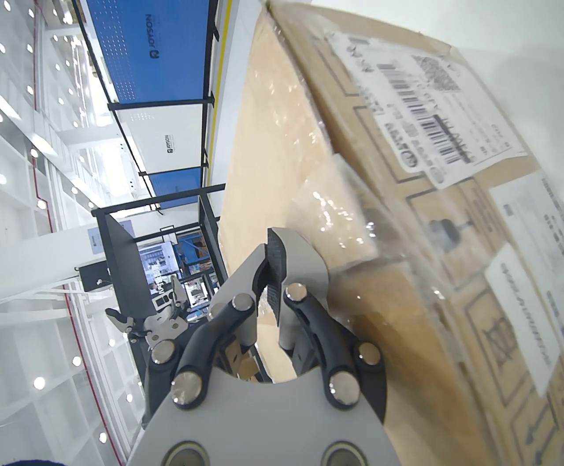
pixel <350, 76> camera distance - 75 mm
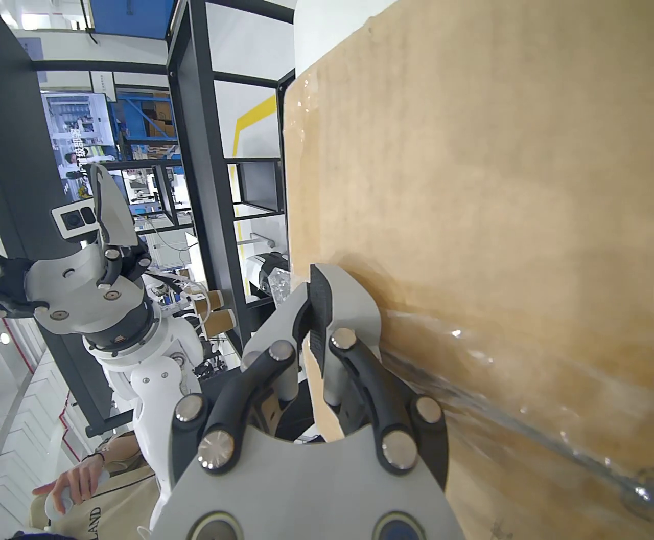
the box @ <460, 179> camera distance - 63 mm
